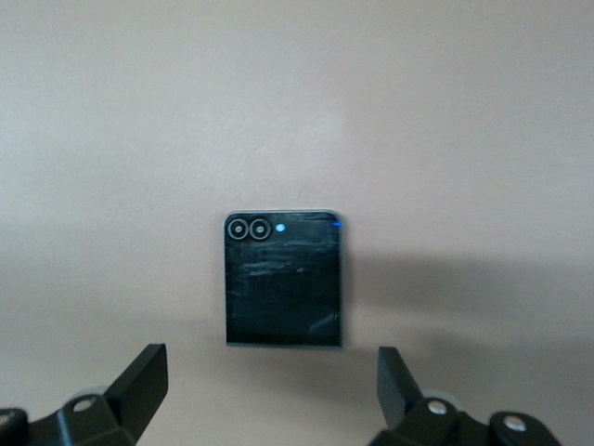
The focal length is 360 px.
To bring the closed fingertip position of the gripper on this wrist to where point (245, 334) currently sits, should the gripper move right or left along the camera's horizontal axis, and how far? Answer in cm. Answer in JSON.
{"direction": "left", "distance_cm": 2.3}

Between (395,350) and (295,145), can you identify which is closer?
(395,350)

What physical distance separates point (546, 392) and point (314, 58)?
0.799 ft

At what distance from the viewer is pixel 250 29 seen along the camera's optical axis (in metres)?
0.222

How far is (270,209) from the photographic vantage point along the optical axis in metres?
0.226

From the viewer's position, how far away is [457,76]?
0.209 m

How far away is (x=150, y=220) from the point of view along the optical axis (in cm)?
23.6

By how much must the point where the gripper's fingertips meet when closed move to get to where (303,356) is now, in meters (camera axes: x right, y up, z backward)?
(0.013, -0.024, -0.064)

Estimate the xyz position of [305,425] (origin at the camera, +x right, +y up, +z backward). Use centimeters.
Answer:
(0.4, -12.9, -23.0)

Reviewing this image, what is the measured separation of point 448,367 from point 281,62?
0.213m

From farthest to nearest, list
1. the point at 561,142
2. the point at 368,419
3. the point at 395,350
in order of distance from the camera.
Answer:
the point at 368,419 > the point at 561,142 > the point at 395,350

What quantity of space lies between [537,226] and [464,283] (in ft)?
0.175

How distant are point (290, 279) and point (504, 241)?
128 millimetres

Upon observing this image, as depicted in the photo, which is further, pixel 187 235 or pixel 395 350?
pixel 187 235

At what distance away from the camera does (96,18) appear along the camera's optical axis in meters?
0.235

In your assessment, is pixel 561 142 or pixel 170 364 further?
pixel 170 364

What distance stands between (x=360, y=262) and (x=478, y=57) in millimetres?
138

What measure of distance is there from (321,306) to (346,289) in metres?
0.019

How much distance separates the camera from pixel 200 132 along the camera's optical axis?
0.229m

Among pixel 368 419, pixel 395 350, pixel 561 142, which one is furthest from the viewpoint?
pixel 368 419

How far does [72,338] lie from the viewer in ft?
0.811

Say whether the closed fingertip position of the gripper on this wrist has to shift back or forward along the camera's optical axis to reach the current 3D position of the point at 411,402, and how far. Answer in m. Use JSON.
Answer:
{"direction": "back", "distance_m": 0.051}

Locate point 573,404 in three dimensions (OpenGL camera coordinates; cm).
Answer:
(16.1, -10.6, -20.9)

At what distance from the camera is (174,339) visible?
237mm

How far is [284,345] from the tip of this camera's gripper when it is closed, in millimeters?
62

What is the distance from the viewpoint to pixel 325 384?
8.93 inches

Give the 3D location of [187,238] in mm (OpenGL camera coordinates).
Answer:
(-73, -9, -233)
